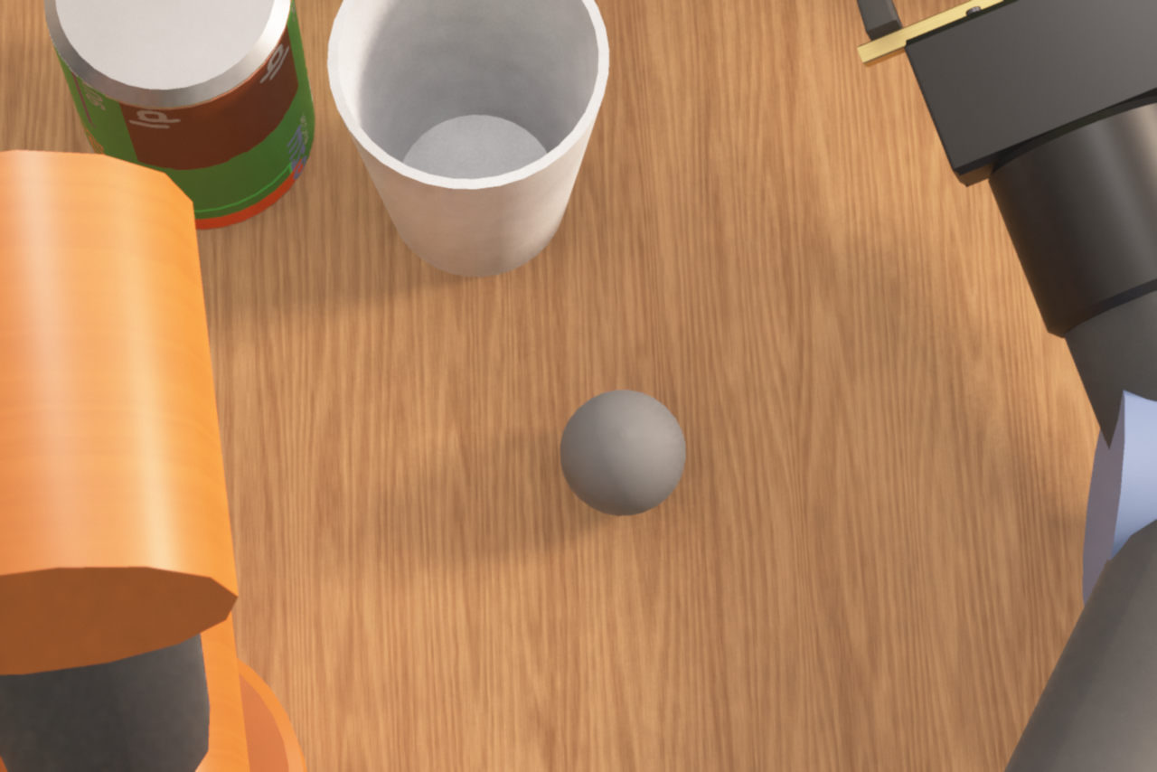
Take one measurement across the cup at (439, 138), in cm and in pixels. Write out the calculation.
Real size: about 7.0 cm
Edges: (352, 138), (588, 138)
Size in the image = 588 - 352 = 236 px
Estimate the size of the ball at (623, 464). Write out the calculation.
Real size: about 3.9 cm
Edges: (623, 390), (623, 515)
Size in the image = 515 - 390 = 125 px
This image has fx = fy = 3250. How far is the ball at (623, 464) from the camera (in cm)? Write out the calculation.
Depth = focal length * real size / size in the image = 3250 * 3.9 / 125 = 101.4 cm
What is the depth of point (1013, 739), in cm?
101.3
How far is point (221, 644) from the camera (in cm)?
91.0
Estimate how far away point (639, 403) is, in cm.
100.9
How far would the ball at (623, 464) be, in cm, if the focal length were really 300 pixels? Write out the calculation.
Depth = focal length * real size / size in the image = 300 * 3.9 / 125 = 9.4 cm
